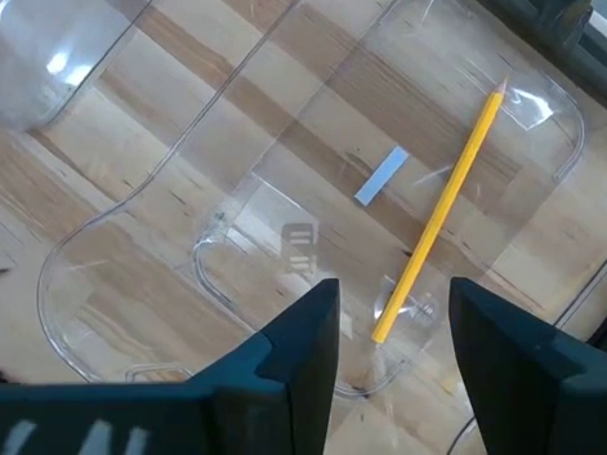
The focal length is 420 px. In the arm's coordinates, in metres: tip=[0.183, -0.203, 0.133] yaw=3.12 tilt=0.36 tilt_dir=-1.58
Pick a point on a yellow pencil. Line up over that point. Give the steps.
Yellow pencil: at (433, 226)
Where the gripper would land: (379, 255)
Offset right in the image ≈ 0.033 m
Offset up in the image ≈ 0.018 m
Image right, in the arm's axes = (cos(yaw), sin(yaw)) = (cos(3.12), sin(3.12)) = (-1.000, 0.022)
Image up, in the arm's axes = (-sin(yaw), cos(yaw)) = (-0.022, -1.000)
Move = offset right · image right + offset up · image up = 0.033 · (-1.000, 0.022) + 0.018 · (-0.022, -1.000) = (-0.033, -0.017) m
Goal = tip + move = (0.183, -0.203) + (-0.033, -0.017) = (0.150, -0.220) m
Distance to move = √((-0.033)² + (-0.017)²) = 0.037 m
Already lined up (within 0.02 m)? 0.037 ≥ 0.02, so no
